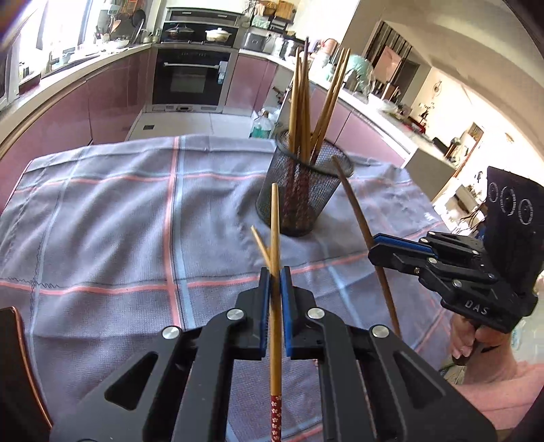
Operator: Can you tell how far the plaid cloth located at (x=112, y=218) is from the camera?
Robot: In this image, the depth of the plaid cloth located at (x=112, y=218) is roughly 17.3 centimetres.
Operator: how far between pixel (x=351, y=76) and the plaid cloth located at (x=112, y=218)
Robot: The estimated distance from the plaid cloth located at (x=112, y=218) to pixel (x=351, y=76) is 148.5 centimetres.
Operator: What's the depth of pixel (x=351, y=76) in this frame?
Robot: Pixel (x=351, y=76) appears at a camera distance of 108.4 centimetres.
Operator: is pixel (x=297, y=258) nearer to camera compared to pixel (x=296, y=345)
Answer yes or no.
Robot: No.
Operator: Is the distance from the camera to pixel (x=425, y=192) smaller than the distance from the camera to pixel (x=235, y=87)? Answer yes or no.
Robot: Yes.
Operator: distance camera pixel (x=197, y=258)
Robot: Pixel (x=197, y=258) appears at a camera distance of 18.6 centimetres.
